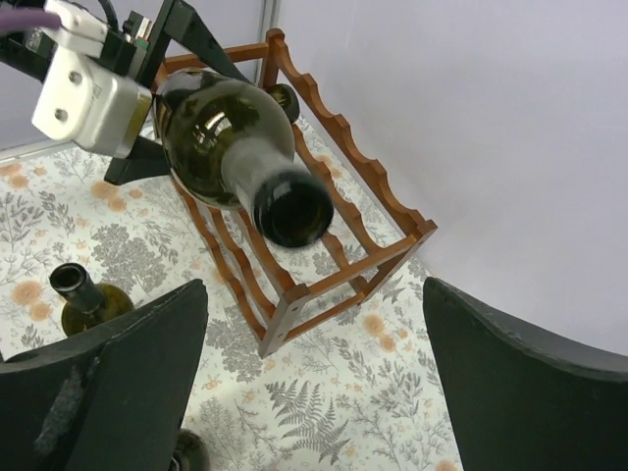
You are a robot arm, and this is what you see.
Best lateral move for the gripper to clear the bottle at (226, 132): right.
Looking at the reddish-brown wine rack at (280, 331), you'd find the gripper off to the right in this shot.
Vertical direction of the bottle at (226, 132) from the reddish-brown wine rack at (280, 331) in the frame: up
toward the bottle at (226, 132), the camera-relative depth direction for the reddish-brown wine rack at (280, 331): closer
